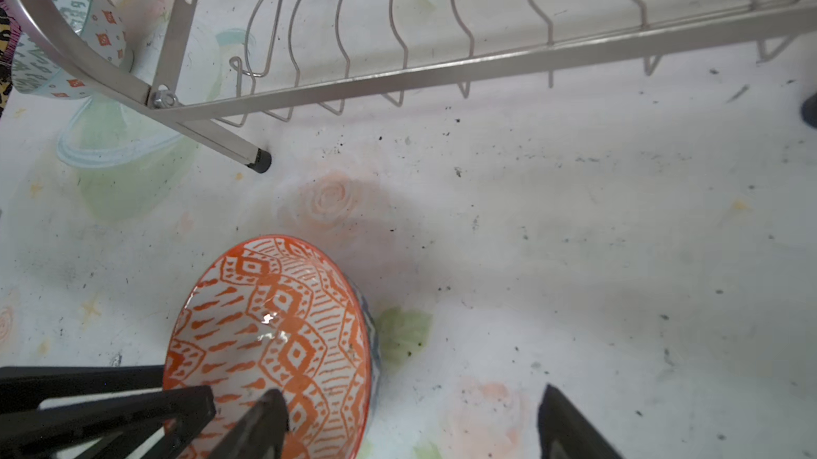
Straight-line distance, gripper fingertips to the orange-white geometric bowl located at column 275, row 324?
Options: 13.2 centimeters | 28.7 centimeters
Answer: 13.2 centimeters
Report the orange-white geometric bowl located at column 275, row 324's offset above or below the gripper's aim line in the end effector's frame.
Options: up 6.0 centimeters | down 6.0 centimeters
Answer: down 6.0 centimeters
